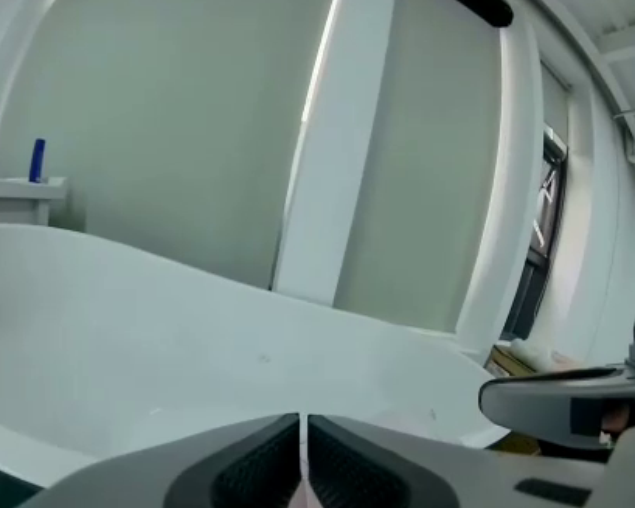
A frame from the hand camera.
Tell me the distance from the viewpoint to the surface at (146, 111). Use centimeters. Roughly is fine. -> About 75 centimetres.
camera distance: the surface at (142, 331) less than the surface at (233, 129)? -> Yes
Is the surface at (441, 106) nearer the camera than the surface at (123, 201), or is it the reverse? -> the surface at (123, 201)
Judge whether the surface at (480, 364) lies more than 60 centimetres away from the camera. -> Yes
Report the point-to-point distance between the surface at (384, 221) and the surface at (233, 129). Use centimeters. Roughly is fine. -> Best guess: 69 centimetres.
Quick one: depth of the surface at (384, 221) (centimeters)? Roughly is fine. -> 99 centimetres, roughly.
